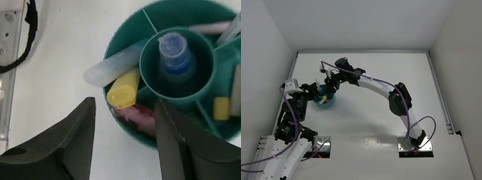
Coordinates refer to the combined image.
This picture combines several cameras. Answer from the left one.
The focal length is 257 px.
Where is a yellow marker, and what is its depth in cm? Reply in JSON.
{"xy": [123, 89], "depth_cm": 21.3}
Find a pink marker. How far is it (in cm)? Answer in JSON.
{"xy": [139, 115], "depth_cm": 23.3}
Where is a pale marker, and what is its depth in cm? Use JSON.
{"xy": [112, 66], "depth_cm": 23.7}
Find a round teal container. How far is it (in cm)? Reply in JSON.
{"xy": [191, 4], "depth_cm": 26.3}
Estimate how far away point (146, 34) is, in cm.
28.8
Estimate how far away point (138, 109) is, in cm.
23.4
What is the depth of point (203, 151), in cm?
7.3
